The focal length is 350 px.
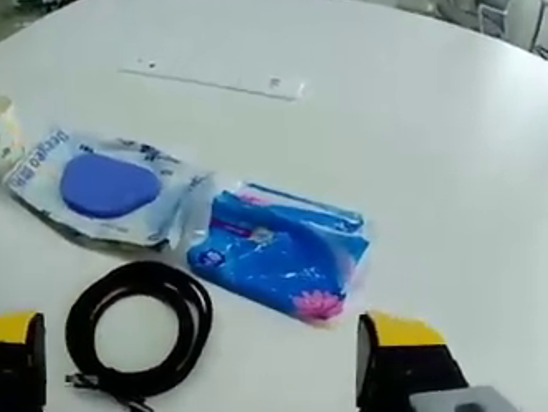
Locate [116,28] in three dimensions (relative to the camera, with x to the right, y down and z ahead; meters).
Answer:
(-0.321, -0.375, 0.614)

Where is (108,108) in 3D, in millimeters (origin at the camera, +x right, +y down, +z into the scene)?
(-216, -128, 411)

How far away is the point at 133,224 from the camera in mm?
283

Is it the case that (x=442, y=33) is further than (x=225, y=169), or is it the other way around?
(x=442, y=33)

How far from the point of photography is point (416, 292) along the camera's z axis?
276 mm

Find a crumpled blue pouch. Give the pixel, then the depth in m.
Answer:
(283,245), 0.277 m

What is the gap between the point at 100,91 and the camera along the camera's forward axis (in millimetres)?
438

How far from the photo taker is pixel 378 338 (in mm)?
96

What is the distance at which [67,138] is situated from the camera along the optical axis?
33.9 cm

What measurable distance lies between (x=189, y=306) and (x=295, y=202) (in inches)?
5.38

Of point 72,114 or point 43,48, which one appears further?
point 43,48

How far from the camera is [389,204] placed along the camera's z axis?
13.36 inches

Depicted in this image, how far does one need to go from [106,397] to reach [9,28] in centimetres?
382.9

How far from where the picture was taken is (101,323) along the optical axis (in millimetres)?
230

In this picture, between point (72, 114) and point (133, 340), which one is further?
point (72, 114)

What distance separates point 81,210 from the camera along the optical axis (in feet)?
0.937

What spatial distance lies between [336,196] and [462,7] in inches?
122.75

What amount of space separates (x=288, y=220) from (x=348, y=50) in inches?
17.18

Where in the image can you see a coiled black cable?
(139, 335)
